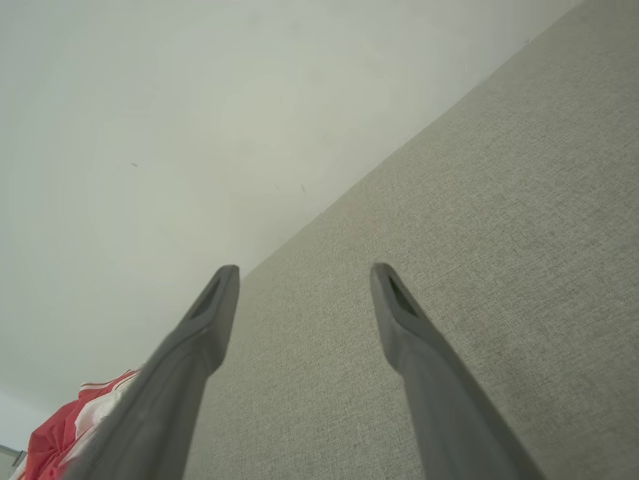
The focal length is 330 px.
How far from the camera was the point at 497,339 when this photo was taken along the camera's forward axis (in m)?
0.174

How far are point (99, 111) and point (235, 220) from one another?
0.289 metres

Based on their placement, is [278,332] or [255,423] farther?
[278,332]

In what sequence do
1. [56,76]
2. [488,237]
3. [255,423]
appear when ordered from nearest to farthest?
1. [488,237]
2. [255,423]
3. [56,76]

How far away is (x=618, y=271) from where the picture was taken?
0.509ft

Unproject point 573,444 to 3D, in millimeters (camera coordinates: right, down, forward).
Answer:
(107, 86, 127)

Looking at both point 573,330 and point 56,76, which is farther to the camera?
point 56,76

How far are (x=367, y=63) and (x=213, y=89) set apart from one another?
24.8cm

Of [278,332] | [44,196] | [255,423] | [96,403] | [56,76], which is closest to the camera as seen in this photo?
[255,423]

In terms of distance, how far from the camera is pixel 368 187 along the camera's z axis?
414 mm

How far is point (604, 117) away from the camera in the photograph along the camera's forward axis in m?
0.220

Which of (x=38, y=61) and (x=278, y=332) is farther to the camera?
(x=38, y=61)

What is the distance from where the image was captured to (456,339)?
0.623ft

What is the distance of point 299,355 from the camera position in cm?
27.5

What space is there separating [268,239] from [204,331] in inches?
23.38

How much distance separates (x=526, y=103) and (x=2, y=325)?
1.171m

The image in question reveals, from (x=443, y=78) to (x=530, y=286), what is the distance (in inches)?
17.91

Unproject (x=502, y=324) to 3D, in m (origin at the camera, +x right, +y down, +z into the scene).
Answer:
(0.102, 0.047, 0.177)

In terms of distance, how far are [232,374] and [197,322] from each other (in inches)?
10.97

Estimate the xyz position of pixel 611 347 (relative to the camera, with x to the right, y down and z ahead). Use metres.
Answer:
(0.131, 0.048, 0.139)

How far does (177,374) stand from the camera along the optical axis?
0.071 m

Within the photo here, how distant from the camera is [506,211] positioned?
22.4 centimetres

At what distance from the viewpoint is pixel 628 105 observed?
0.700ft
